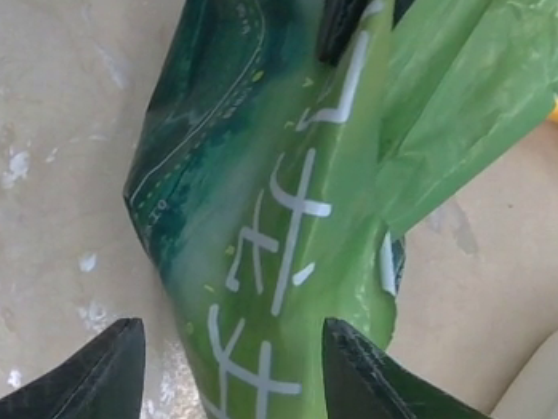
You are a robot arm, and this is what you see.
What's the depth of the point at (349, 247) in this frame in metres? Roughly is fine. roughly 0.16 m
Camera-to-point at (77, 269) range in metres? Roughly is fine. roughly 0.32 m
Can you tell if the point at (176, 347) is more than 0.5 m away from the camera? no
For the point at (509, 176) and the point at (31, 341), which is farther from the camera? the point at (509, 176)
